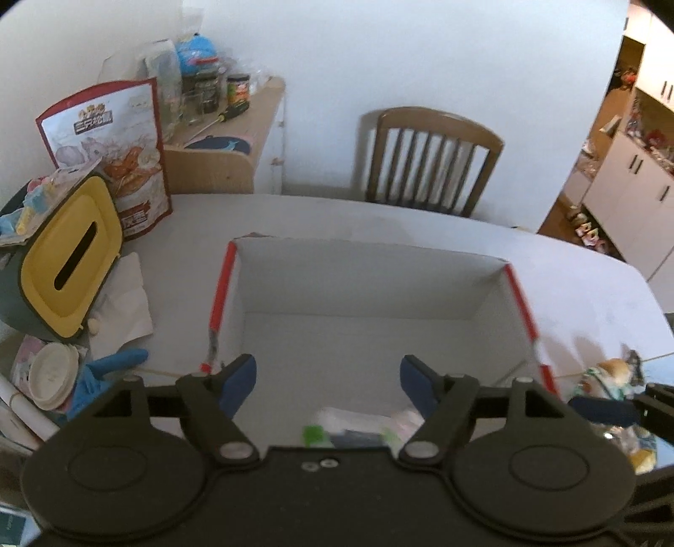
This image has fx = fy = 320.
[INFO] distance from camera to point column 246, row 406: 28 centimeters
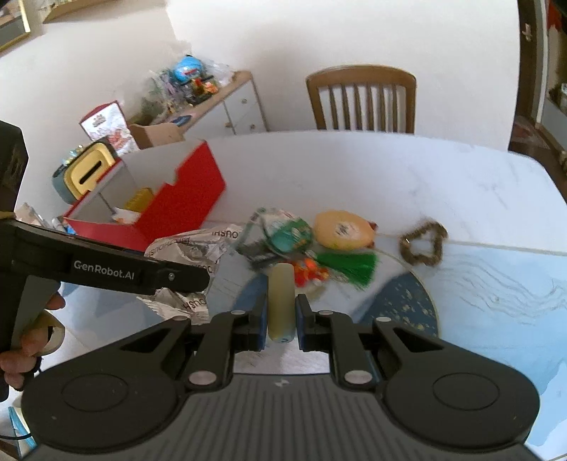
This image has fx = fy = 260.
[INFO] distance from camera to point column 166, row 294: 18 centimeters
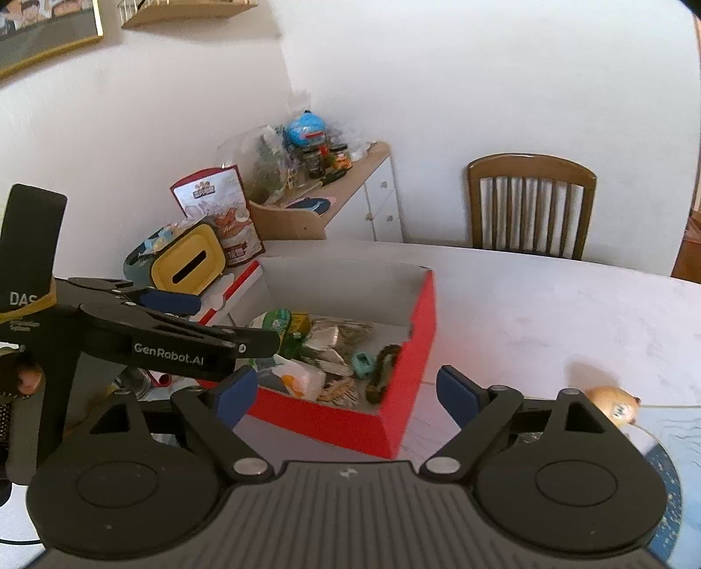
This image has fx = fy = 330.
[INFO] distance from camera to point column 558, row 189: 89 centimeters
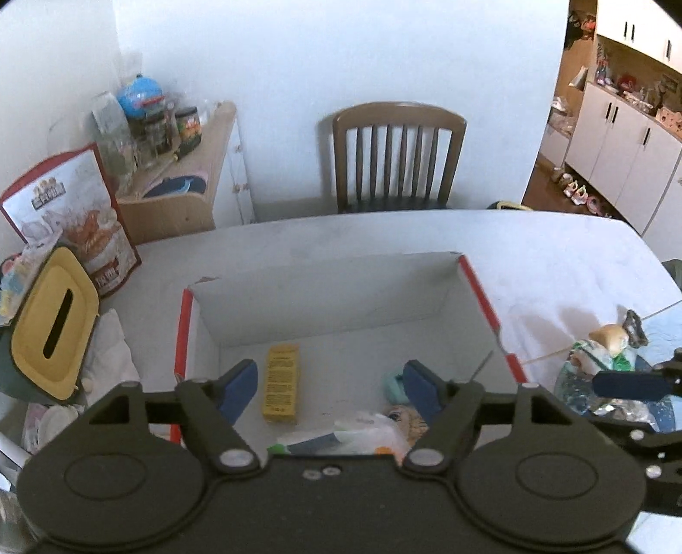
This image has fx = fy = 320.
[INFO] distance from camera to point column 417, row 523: 4 centimeters
